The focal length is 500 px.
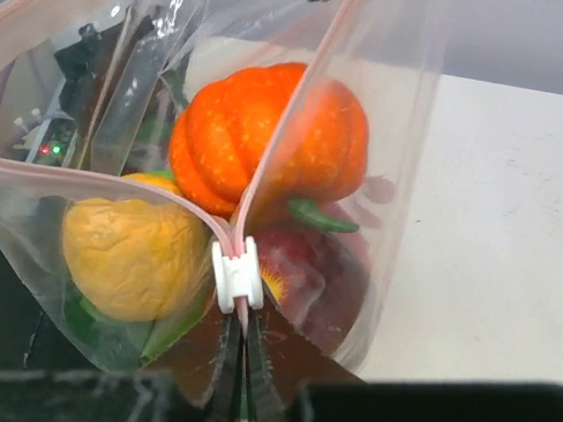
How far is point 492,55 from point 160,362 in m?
0.858

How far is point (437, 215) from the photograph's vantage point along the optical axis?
0.559 meters

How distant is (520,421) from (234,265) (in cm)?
9.2

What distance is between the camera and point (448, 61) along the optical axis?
0.821 meters

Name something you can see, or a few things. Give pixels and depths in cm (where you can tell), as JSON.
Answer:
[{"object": "pumpkin", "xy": [268, 138]}, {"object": "white slider", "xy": [238, 277], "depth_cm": 11.7}]

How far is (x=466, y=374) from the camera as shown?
1.417 feet

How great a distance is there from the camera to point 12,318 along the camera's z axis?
1.241ft

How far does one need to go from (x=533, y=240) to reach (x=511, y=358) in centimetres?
16.5

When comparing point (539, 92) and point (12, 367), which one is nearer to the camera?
point (12, 367)

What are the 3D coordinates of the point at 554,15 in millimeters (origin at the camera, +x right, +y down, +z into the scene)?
(403, -290, 765)

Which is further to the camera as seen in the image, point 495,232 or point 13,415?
point 495,232

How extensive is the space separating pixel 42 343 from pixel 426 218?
1.320 feet

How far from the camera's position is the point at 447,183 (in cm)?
59.7

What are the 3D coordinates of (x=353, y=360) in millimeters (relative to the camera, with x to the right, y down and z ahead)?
(59, 126, 416)

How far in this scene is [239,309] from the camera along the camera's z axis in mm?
112

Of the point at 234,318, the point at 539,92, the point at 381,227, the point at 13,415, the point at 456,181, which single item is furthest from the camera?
the point at 539,92

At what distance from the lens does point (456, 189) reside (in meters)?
0.592

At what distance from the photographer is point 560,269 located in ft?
1.775
